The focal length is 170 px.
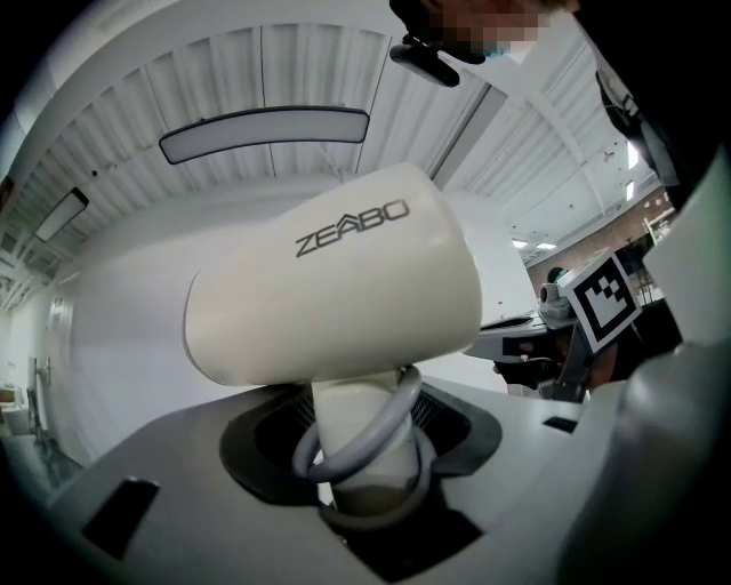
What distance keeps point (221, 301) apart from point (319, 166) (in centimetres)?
137.5

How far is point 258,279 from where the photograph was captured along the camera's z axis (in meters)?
0.06

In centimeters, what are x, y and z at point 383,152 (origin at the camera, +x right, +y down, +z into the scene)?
(13.7, -100.6, 103.2)

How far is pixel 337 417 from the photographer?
0.232 ft

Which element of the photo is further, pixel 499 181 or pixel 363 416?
pixel 499 181

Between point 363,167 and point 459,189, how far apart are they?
95.4 centimetres

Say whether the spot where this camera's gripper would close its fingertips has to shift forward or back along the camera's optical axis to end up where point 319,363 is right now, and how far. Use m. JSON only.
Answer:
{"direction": "back", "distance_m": 0.041}

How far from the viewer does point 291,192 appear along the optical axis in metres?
0.97

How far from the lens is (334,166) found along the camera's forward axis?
1051 mm

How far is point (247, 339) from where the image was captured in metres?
0.07

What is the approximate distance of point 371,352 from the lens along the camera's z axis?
6.5cm

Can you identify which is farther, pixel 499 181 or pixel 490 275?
pixel 499 181

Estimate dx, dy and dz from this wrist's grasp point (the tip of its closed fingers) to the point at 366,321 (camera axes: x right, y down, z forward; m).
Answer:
(-0.007, -0.043, -0.051)

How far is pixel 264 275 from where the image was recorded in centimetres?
6.4

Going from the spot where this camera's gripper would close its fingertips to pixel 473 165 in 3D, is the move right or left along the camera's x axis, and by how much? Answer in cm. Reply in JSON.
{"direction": "right", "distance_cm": 92.3}

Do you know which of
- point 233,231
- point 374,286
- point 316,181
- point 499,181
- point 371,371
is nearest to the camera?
point 374,286

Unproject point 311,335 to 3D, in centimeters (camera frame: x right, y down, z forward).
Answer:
(-2.0, 1.6, 6.2)

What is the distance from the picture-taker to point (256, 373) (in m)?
0.08

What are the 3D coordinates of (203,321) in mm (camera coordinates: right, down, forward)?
(-85, 15, 71)

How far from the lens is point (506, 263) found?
3.939 ft

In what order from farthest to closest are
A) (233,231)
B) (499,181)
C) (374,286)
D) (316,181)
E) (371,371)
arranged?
(499,181)
(316,181)
(233,231)
(371,371)
(374,286)

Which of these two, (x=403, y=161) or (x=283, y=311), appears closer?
(x=283, y=311)

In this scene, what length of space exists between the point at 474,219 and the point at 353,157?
1107mm

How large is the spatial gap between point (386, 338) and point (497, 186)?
7.368ft

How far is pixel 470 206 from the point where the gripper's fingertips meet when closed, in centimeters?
176.9

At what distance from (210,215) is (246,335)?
1272 mm

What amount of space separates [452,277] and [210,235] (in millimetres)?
1209
